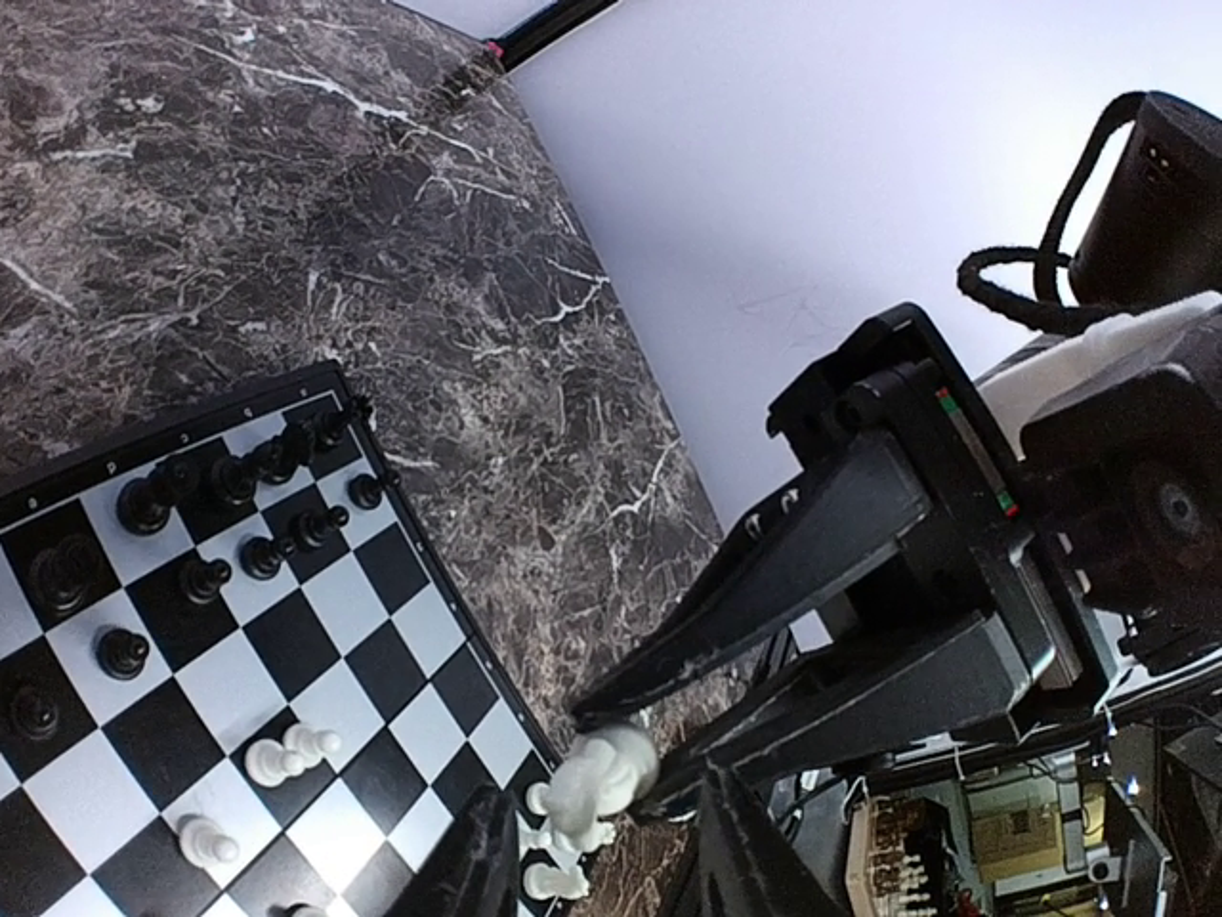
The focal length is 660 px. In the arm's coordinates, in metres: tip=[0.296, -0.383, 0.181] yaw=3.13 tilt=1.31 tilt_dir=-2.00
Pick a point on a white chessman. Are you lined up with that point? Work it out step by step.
White chessman: pixel (608, 768)
Spot straight below the gripper: (207, 807)
Gap right in the image ≈ 0.006 m
Gap up in the image ≈ 0.008 m
Image right, in the arm's axes = (cos(yaw), sin(yaw)) = (cos(3.13), sin(3.13)) = (-1.000, 0.012)
Image up, in the arm's axes = (-sin(yaw), cos(yaw)) = (-0.012, -1.000)
Move = gap right × image right + gap up × image up = 0.006 × (-1.000, 0.012) + 0.008 × (-0.012, -1.000) = (-0.006, -0.008) m
Goal = tip + move = (0.296, -0.383) + (-0.006, -0.008) = (0.290, -0.391) m
Length of the move = √((-0.006)² + (-0.008)²) = 0.010 m
Lined up (within 0.02 m)? 0.010 < 0.02, so yes
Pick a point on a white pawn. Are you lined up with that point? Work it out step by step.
White pawn: pixel (270, 763)
Spot straight below the gripper: (207, 807)
Gap right in the image ≈ 0.017 m
Gap up in the image ≈ 0.019 m
Image right, in the arm's axes = (cos(yaw), sin(yaw)) = (cos(3.13), sin(3.13)) = (-1.000, 0.012)
Image up, in the arm's axes = (-sin(yaw), cos(yaw)) = (-0.012, -1.000)
Move = gap right × image right + gap up × image up = 0.017 × (-1.000, 0.012) + 0.019 × (-0.012, -1.000) = (-0.017, -0.019) m
Goal = tip + move = (0.296, -0.383) + (-0.017, -0.019) = (0.279, -0.402) m
Length of the move = √((-0.017)² + (-0.019)²) = 0.025 m
Lined up (within 0.02 m)? 0.025 ≥ 0.02, so no
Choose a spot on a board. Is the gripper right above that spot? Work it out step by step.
Board: pixel (358, 640)
Spot straight below the gripper: (207, 807)
Gap right in the image ≈ 0.048 m
Gap up in the image ≈ 0.078 m
Image right, in the arm's axes = (cos(yaw), sin(yaw)) = (cos(3.13), sin(3.13)) = (-1.000, 0.012)
Image up, in the arm's axes = (-sin(yaw), cos(yaw)) = (-0.012, -1.000)
Move = gap right × image right + gap up × image up = 0.048 × (-1.000, 0.012) + 0.078 × (-0.012, -1.000) = (-0.049, -0.077) m
Goal = tip + move = (0.296, -0.383) + (-0.049, -0.077) = (0.247, -0.460) m
Length of the move = √((-0.049)² + (-0.077)²) = 0.091 m
Lined up (within 0.02 m)? 0.091 ≥ 0.02, so no
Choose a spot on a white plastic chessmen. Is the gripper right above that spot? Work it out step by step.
White plastic chessmen: pixel (312, 744)
Spot straight below the gripper: (207, 807)
Gap right in the image ≈ 0.026 m
Gap up in the image ≈ 0.028 m
Image right, in the arm's axes = (cos(yaw), sin(yaw)) = (cos(3.13), sin(3.13)) = (-1.000, 0.012)
Image up, in the arm's axes = (-sin(yaw), cos(yaw)) = (-0.012, -1.000)
Move = gap right × image right + gap up × image up = 0.026 × (-1.000, 0.012) + 0.028 × (-0.012, -1.000) = (-0.026, -0.028) m
Goal = tip + move = (0.296, -0.383) + (-0.026, -0.028) = (0.270, -0.411) m
Length of the move = √((-0.026)² + (-0.028)²) = 0.038 m
Lined up (within 0.02 m)? 0.038 ≥ 0.02, so no
